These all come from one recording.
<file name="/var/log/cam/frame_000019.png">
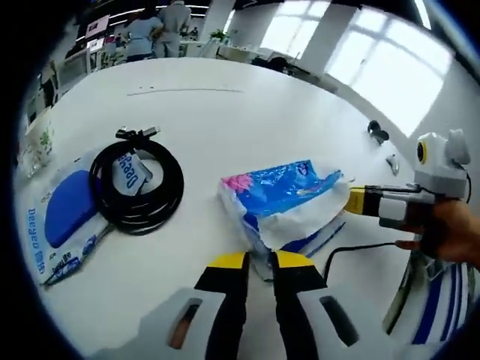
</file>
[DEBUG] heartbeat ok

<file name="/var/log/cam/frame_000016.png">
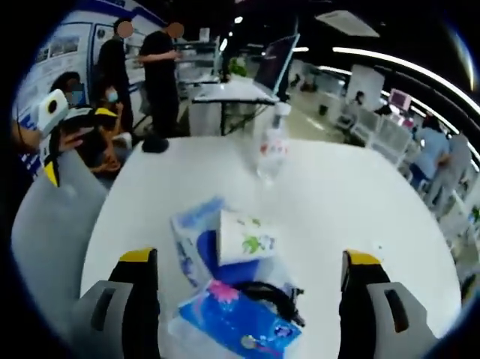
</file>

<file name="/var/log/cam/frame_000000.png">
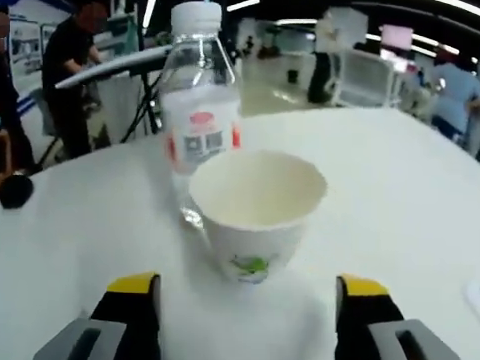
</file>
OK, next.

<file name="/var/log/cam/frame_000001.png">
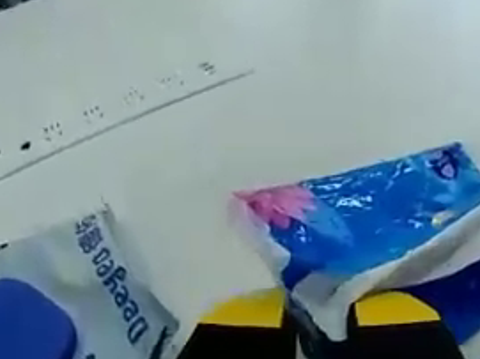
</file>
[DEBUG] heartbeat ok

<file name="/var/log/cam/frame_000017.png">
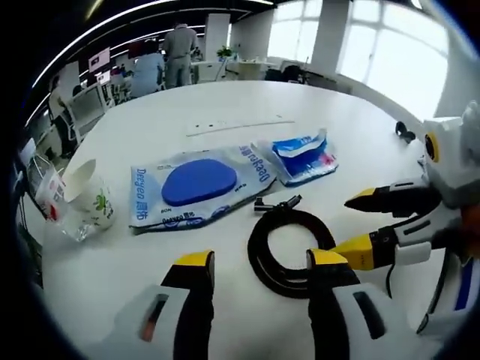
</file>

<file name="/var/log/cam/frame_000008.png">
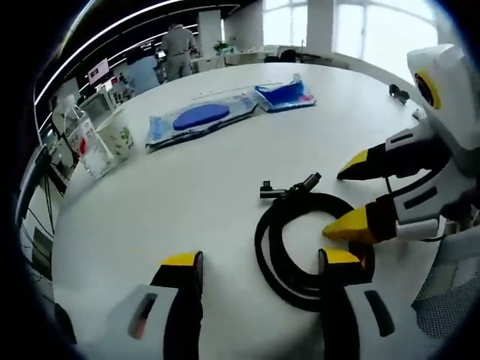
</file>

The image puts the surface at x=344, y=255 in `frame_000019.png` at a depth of 0.161 meters.
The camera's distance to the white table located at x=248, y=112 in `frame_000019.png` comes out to 0.301 meters.
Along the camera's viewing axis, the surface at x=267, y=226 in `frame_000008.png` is 0.134 meters out.
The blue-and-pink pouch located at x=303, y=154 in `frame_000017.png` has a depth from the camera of 0.252 meters.
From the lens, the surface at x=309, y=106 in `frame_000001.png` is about 0.318 meters away.
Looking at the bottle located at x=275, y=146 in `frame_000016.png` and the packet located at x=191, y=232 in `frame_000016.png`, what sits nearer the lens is the packet.
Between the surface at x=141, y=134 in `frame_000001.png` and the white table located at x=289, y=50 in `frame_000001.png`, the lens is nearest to the surface at x=141, y=134 in `frame_000001.png`.
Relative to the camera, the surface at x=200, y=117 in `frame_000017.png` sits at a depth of 0.388 meters.
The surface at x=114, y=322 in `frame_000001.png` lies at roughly 0.176 meters from the camera.
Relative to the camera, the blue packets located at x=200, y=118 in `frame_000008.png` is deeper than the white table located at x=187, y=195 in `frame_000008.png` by 0.091 meters.
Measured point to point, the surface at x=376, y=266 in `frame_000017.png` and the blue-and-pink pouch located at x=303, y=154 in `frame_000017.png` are 0.200 meters apart.
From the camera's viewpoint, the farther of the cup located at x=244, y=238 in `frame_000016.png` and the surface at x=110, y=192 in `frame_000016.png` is the surface at x=110, y=192 in `frame_000016.png`.
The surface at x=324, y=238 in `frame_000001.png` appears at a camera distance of 0.134 meters.
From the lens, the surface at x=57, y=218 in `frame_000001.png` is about 0.243 meters away.
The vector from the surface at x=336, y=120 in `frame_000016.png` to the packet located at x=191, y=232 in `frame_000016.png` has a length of 3.730 meters.
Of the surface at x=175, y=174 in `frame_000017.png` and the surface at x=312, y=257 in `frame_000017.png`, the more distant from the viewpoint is the surface at x=175, y=174 in `frame_000017.png`.
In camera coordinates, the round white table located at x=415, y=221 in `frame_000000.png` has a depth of 0.186 meters.
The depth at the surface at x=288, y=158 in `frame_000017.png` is 0.240 meters.
